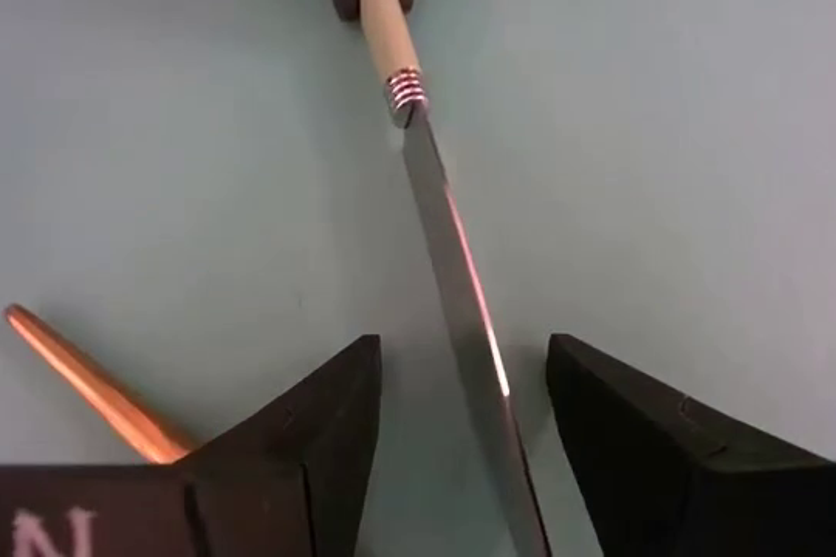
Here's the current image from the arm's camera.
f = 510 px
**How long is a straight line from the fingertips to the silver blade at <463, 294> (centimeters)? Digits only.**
1.4

